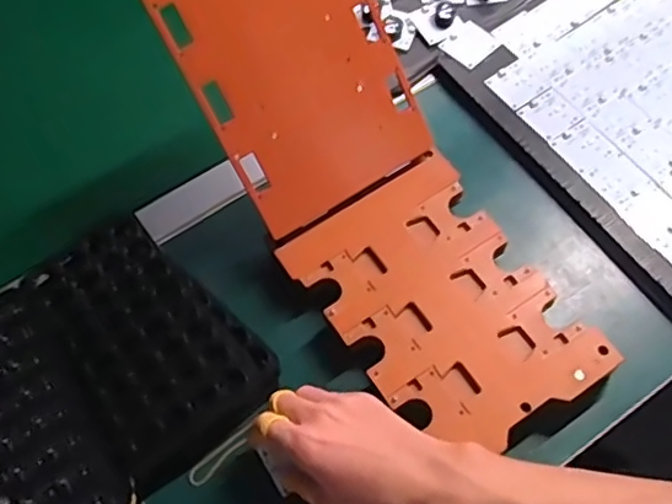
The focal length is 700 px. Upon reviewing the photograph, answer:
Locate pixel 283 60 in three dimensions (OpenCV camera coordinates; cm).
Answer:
(-4.0, -14.7, 54.0)

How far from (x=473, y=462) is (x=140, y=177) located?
81.8 cm

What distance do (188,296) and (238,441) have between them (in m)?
0.12

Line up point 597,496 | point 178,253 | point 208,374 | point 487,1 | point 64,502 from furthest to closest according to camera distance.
point 487,1, point 178,253, point 208,374, point 64,502, point 597,496

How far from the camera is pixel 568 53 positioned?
0.66 m

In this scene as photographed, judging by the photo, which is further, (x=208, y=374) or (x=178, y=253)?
(x=178, y=253)

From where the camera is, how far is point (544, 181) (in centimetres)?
61.9

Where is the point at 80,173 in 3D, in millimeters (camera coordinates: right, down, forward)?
(-385, -118, 1076)

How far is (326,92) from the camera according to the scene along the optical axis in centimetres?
55.5

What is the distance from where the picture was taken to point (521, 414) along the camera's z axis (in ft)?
1.64

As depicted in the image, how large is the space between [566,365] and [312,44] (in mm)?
313

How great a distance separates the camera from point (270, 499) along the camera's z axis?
0.52m

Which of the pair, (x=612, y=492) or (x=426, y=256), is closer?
(x=612, y=492)

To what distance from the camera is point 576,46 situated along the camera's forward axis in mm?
660

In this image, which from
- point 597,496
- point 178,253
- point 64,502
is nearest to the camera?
point 597,496

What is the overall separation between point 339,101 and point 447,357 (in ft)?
0.72

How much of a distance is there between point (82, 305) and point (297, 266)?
17.1 cm

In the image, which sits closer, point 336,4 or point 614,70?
point 336,4

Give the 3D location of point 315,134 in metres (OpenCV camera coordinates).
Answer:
(-0.017, -0.094, 0.561)

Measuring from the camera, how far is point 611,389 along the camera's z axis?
542 mm

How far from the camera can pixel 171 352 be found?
54.0cm

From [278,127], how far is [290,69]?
45 mm

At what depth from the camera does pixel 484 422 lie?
0.50 metres
